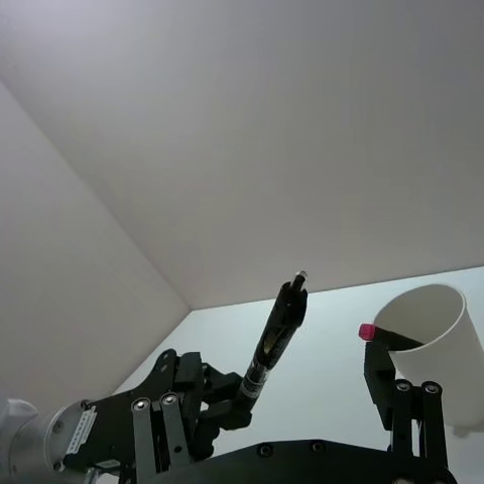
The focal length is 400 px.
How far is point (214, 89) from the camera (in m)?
0.583
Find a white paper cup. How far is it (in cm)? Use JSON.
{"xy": [430, 315], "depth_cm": 37.7}
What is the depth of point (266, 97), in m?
0.543
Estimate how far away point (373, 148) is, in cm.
50.3
